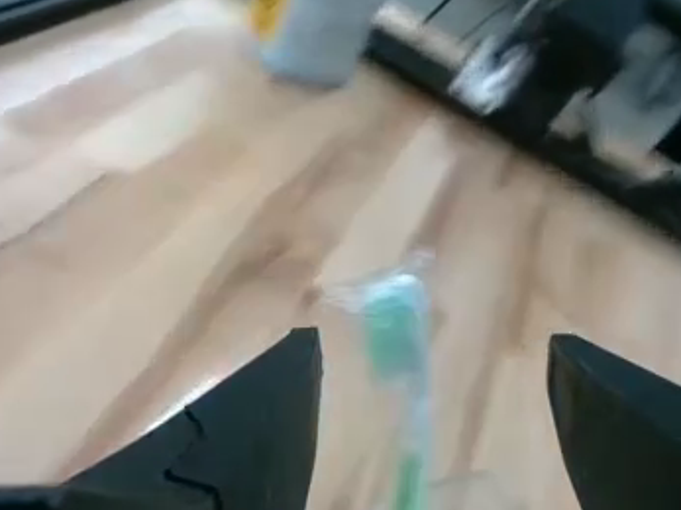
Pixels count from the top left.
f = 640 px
Input: I'd like the distance from the camera to point column 448, row 489. I need it in cm. A rough figure will do. Leave out the unit.
Output: 33
Input: Depth comparison between point column 32, row 187 and point column 246, row 132: which is farther?
Output: point column 246, row 132
Input: Given 70 centimeters, is point column 110, row 428 nearer the camera than that? (Y/N)
Output: Y
Input: Can you see whether point column 572, row 81 or point column 611, row 503 is farther from the camera?
Output: point column 572, row 81
Input: If I'm looking through this camera, how far away is point column 201, row 42, in cm? A rough figure will do. Leave out the unit.
Output: 56
